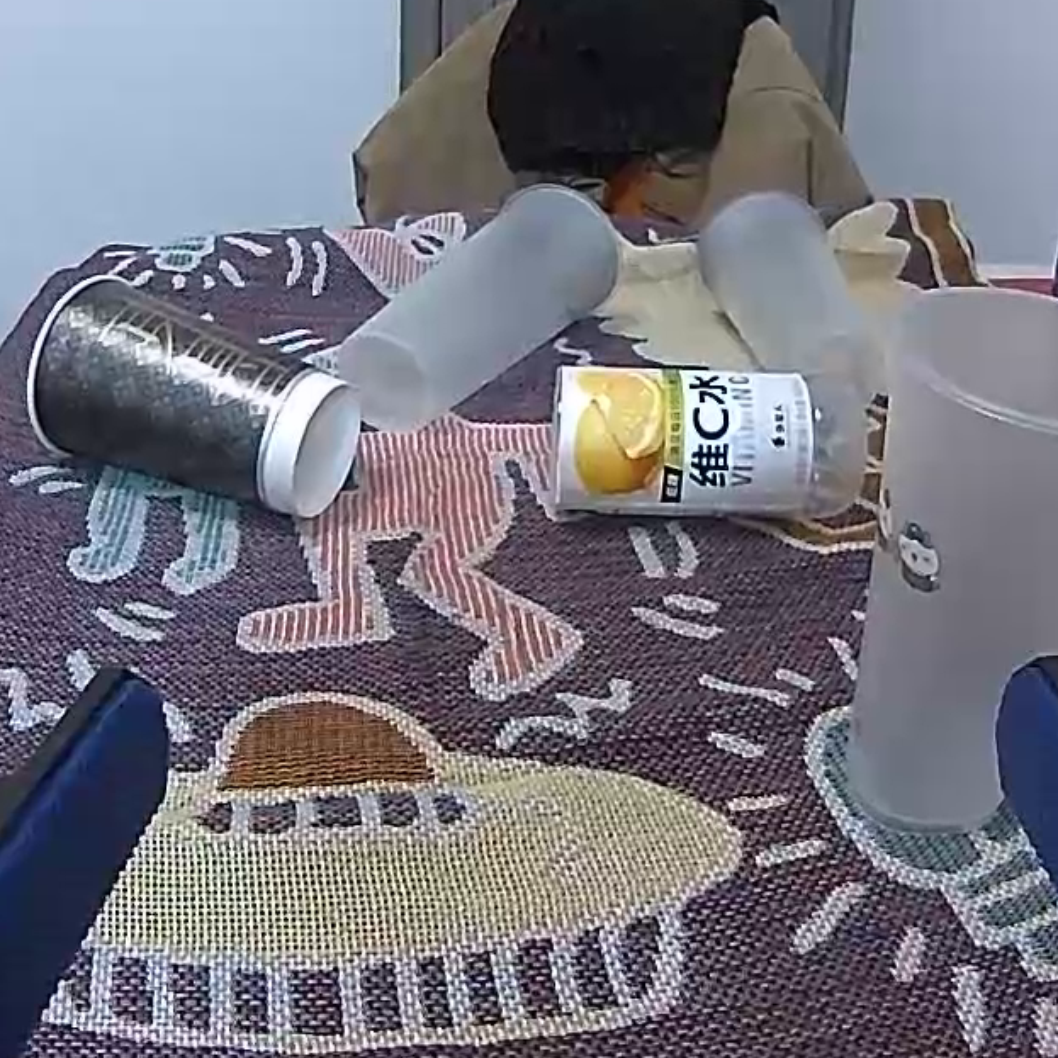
Operator: For this image, determine the depth of the dark glitter tumbler.
1: 870 millimeters
2: 408 millimeters
Robot: 2
Operator: Teleop here, how wide is the dark glitter tumbler so I can set the jaws?
1: 69 millimeters
2: 48 millimeters
Robot: 1
Operator: hey which is further back, the yellow-labelled bottle or the frosted translucent cup
1: the frosted translucent cup
2: the yellow-labelled bottle
Robot: 2
